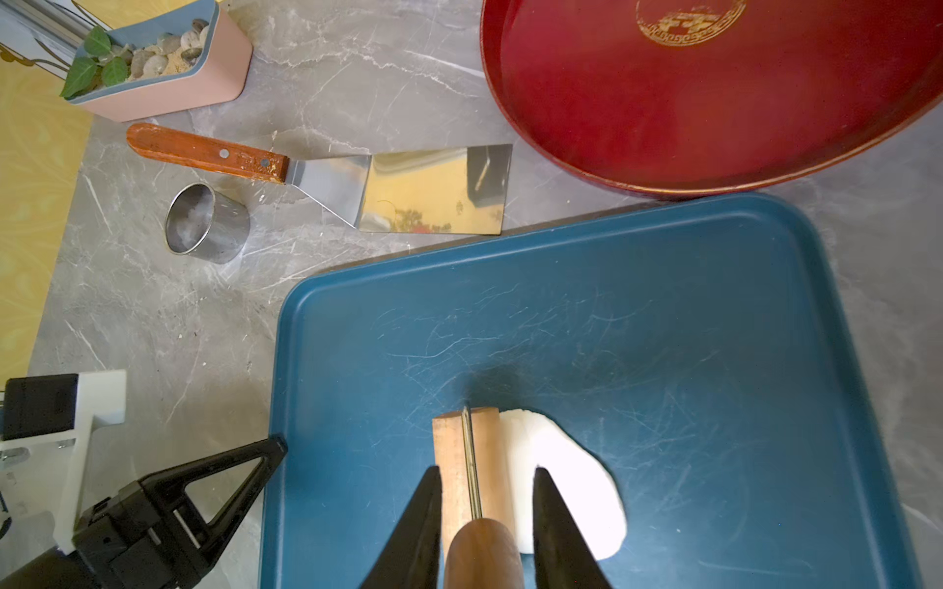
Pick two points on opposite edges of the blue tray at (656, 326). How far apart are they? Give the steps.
Real span ≈ 38.5 cm
Opposite edges: (273, 391), (865, 391)
Apparent span = 865 − 273 = 592 px
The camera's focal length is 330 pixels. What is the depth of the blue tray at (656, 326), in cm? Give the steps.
Depth = focal length × real span / apparent span = 330 × 38.5 / 592 = 21.5 cm
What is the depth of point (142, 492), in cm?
19.1
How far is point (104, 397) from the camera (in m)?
0.352
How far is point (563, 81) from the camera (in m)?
0.255
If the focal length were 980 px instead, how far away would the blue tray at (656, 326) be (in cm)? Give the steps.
Depth = focal length × real span / apparent span = 980 × 38.5 / 592 = 63.7 cm
